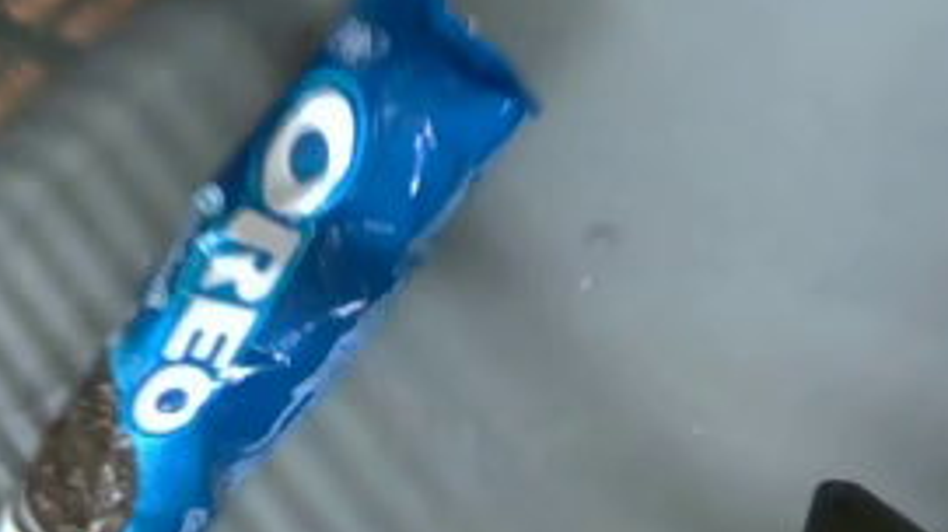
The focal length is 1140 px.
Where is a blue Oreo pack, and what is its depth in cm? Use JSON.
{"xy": [253, 316], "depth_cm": 25.4}
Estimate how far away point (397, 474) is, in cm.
28.4
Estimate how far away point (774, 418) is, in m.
0.266
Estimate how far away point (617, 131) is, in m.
0.273
